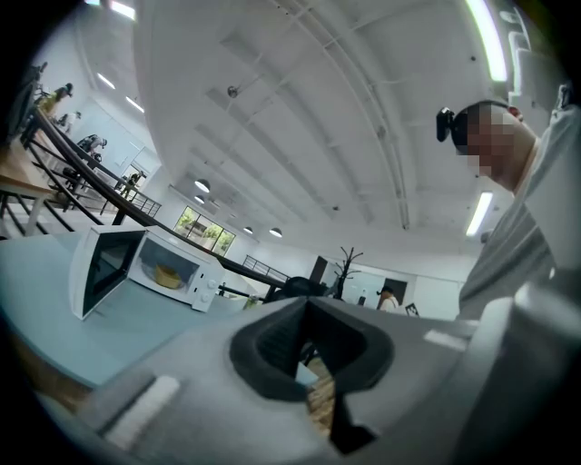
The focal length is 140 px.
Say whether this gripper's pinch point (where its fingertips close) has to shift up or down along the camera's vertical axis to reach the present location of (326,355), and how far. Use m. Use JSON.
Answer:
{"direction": "down", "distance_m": 0.034}

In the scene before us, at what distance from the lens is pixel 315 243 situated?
16.997 ft

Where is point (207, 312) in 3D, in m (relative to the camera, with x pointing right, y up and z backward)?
(-0.483, -0.441, -0.583)

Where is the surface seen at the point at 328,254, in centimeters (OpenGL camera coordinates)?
(103.3, -85.5, -461.5)

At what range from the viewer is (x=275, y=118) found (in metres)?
2.52

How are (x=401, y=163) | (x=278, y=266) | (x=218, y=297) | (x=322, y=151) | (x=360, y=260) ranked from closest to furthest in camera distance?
1. (x=218, y=297)
2. (x=401, y=163)
3. (x=322, y=151)
4. (x=360, y=260)
5. (x=278, y=266)

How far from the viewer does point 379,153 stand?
87.31 inches

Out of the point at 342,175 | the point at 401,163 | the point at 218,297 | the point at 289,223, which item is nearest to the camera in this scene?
the point at 218,297

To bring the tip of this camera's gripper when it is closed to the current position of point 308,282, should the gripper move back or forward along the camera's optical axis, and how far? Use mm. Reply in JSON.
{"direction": "forward", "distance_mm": 843}

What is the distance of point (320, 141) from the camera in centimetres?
251.2

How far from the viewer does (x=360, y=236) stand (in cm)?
418.5

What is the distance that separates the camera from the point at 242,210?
6.54 meters

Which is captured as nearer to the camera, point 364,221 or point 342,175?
point 342,175

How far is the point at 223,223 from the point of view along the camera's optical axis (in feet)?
20.54

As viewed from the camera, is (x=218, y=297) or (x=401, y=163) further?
(x=401, y=163)

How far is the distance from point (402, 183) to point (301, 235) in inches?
164.05

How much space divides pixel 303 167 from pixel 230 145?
2377 millimetres

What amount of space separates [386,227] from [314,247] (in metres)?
2.58

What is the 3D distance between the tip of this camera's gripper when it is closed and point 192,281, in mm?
720

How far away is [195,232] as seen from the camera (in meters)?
5.58

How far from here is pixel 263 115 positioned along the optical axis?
8.322 feet

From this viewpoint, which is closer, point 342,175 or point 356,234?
point 342,175

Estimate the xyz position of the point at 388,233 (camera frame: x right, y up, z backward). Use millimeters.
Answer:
(2709, -114, -3654)

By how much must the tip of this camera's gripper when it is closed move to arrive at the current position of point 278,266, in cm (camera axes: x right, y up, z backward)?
(-87.4, -153.1, -565.6)

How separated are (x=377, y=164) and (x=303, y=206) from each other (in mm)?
3069

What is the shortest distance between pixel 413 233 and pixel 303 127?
3900mm

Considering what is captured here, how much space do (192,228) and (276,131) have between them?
5710 mm
